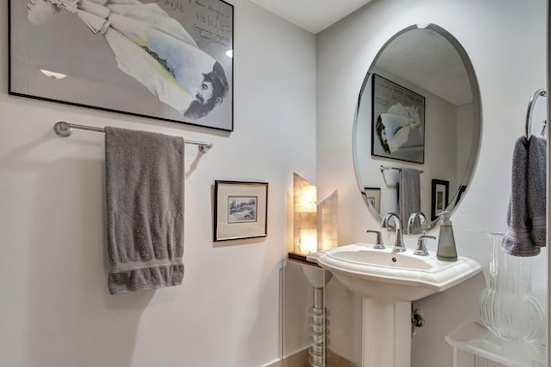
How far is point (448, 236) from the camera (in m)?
1.248
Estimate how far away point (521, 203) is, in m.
0.890
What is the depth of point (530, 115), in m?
0.921
